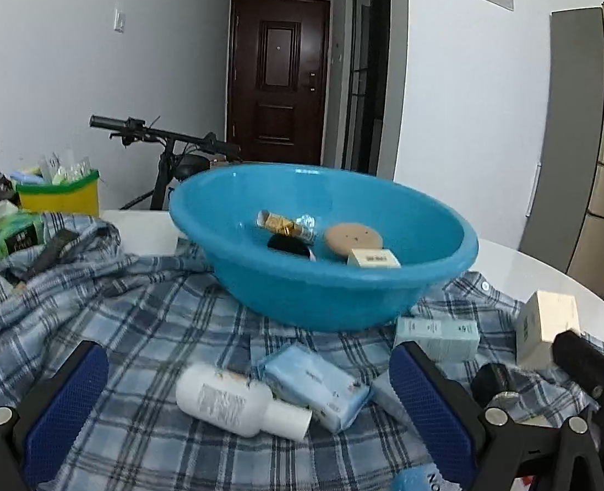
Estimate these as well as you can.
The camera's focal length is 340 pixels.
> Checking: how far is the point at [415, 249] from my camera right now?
0.432 m
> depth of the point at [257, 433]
0.207 m
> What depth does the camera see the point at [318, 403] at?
0.219 m
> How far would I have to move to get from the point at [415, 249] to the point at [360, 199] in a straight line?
0.123 m
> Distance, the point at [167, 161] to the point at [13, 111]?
0.473 m
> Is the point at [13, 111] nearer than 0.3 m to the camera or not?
no
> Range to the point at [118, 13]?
0.984 m
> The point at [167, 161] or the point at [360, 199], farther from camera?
the point at [167, 161]
